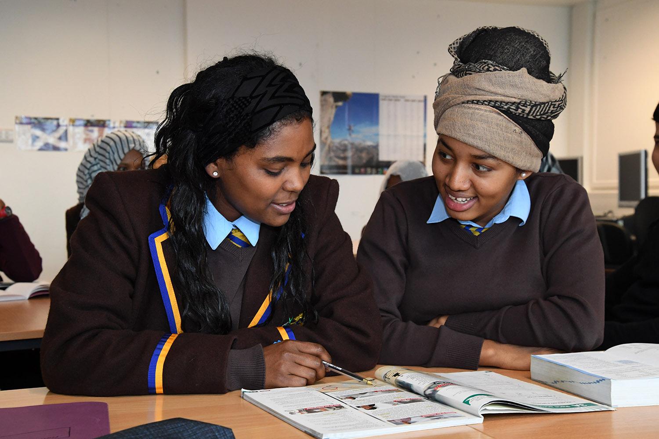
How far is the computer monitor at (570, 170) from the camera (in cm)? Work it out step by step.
Opposite edges: (580, 156), (580, 184)
Real size ≈ 26.9 cm
Size in the image = 184 - 156 = 28 px
Focal length ≈ 620 px
Depth = focal length × real size / size in the image = 620 × 26.9 / 28 = 595.6 cm
